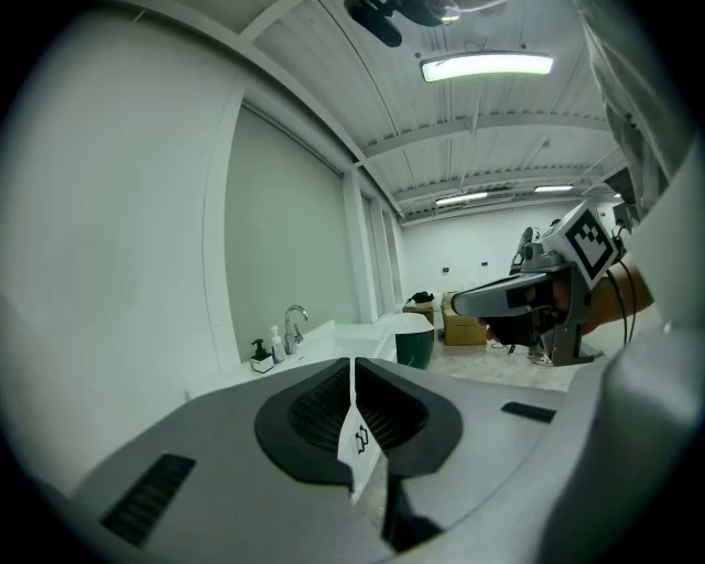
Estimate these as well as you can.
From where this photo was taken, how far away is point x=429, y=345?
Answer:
around 1.31 metres
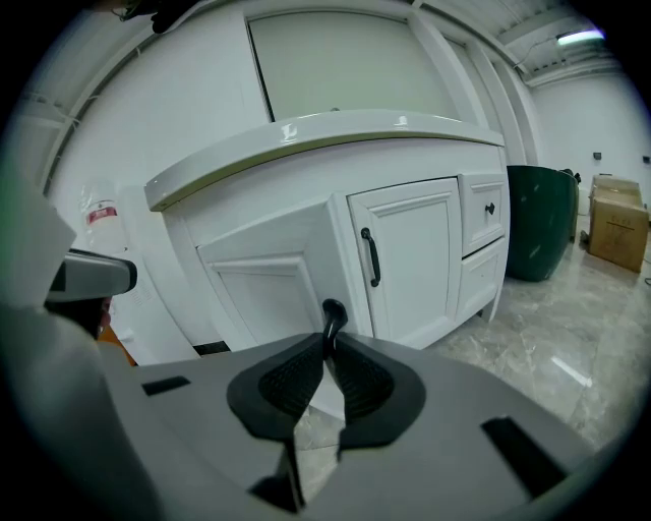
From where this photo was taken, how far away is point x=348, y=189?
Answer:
around 0.25 metres
